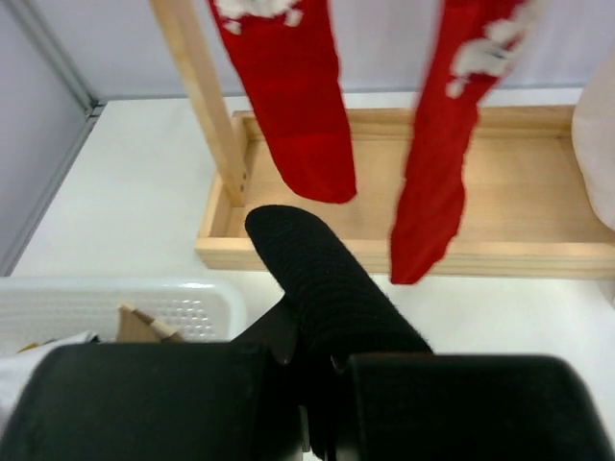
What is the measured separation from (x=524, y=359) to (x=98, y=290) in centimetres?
38.5

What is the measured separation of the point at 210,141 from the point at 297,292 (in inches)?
14.16

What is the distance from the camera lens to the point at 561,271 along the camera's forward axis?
1.330 feet

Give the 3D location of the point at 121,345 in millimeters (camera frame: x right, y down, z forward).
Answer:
(-18, 11, 35)

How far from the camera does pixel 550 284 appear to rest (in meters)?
0.42

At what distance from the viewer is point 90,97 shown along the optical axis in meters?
0.70

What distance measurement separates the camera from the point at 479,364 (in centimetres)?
3.3

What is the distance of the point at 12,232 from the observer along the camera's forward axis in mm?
562

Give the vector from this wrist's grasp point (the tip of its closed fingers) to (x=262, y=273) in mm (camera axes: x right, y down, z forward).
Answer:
(-61, 32, 305)

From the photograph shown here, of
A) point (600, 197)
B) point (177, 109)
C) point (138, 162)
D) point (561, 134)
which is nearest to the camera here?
point (600, 197)

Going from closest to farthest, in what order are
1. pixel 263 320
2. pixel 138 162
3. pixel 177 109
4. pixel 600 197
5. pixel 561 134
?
pixel 263 320
pixel 600 197
pixel 561 134
pixel 138 162
pixel 177 109

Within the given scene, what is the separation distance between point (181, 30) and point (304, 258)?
29.9 cm

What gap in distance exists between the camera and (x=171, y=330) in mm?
380

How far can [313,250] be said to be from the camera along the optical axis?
9.4 centimetres

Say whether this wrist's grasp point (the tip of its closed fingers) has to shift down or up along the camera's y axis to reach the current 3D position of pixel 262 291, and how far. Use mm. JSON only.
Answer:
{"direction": "down", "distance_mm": 52}

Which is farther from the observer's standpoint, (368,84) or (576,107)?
(368,84)

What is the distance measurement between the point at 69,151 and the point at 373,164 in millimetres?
524

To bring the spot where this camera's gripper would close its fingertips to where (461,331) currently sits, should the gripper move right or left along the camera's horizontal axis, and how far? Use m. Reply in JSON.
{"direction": "right", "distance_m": 0.157}

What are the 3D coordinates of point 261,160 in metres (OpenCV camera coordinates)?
(-0.075, -0.104, 0.554)

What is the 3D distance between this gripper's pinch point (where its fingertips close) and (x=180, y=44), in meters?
0.27

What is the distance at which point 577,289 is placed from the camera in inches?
16.17

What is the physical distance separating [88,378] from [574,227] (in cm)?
53.5

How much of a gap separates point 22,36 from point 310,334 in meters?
0.74

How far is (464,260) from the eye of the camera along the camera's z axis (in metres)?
0.40

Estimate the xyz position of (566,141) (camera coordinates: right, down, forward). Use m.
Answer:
(0.357, -0.126, 0.523)

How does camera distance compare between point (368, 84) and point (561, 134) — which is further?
point (368, 84)

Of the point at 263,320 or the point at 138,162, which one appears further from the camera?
the point at 138,162
